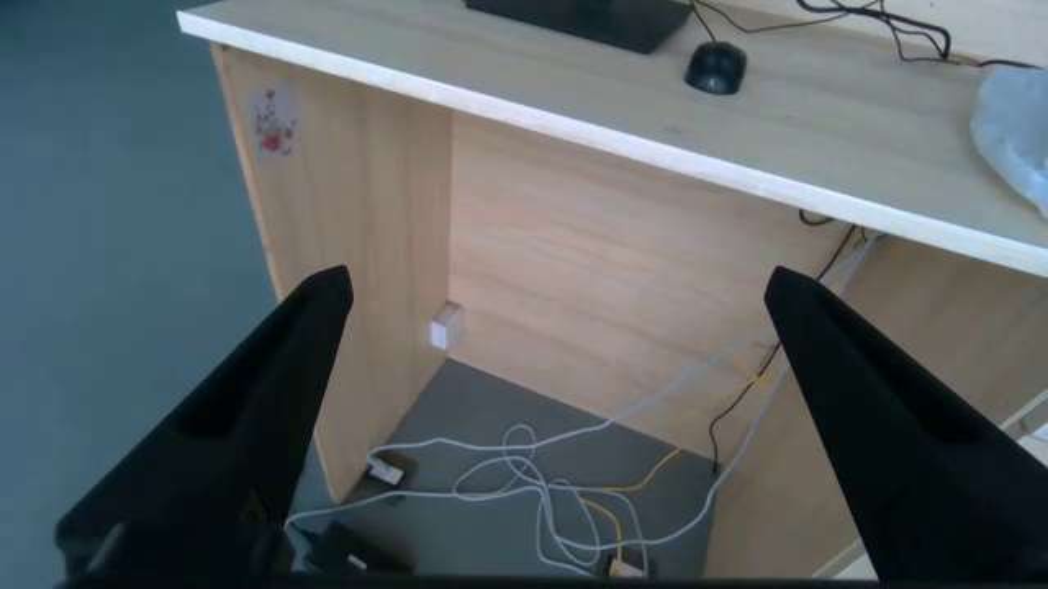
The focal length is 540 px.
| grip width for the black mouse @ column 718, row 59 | 49 millimeters. |
